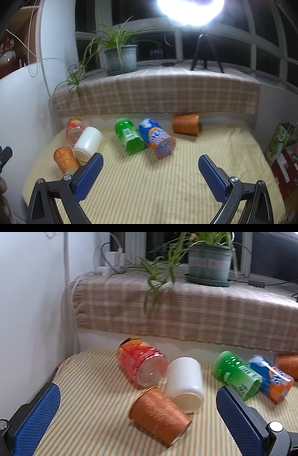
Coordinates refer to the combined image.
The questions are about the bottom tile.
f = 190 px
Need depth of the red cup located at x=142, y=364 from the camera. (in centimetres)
36.7 centimetres
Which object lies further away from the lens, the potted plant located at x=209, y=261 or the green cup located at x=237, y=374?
the potted plant
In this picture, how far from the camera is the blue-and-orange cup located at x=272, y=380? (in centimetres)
32.3 centimetres
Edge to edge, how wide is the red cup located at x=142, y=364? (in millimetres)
120 millimetres
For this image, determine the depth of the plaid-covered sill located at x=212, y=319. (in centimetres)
43.6 centimetres
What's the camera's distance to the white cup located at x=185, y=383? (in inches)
12.4 inches
